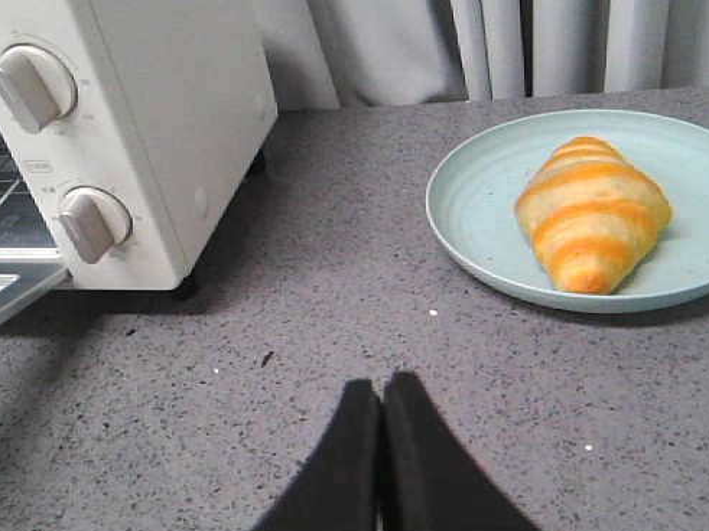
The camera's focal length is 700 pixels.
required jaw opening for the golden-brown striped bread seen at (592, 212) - 7.8 centimetres.
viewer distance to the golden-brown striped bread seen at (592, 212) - 37.8 centimetres.
